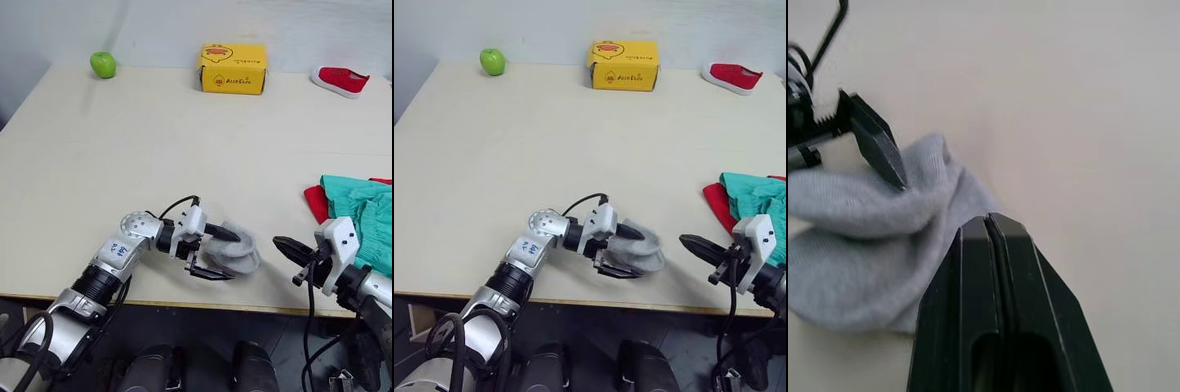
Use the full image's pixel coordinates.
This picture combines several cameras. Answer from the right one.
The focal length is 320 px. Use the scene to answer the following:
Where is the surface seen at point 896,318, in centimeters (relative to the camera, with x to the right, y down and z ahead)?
(-3.6, 5.1, 13.2)

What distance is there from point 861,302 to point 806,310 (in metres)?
0.02

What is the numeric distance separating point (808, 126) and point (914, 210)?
92mm

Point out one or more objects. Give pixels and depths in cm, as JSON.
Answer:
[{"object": "socks", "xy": [862, 246], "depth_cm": 12.8}]

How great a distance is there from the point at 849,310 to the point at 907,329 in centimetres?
3.0

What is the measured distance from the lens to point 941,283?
6.7cm

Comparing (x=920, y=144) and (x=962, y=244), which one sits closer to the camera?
(x=962, y=244)

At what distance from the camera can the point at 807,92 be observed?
159 millimetres

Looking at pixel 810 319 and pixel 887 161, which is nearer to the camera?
pixel 810 319

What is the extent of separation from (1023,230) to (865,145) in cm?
12.2

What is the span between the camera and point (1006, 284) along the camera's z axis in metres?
0.06

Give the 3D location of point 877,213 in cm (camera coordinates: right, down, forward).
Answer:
(-4.2, 0.7, 12.6)

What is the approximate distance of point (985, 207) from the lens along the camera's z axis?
16.6 centimetres

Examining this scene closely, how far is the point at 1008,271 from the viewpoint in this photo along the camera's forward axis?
0.215 ft

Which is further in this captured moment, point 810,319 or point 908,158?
point 908,158

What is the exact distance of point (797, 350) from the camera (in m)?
0.14

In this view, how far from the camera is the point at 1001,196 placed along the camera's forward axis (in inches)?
7.41

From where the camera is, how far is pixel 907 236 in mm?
141
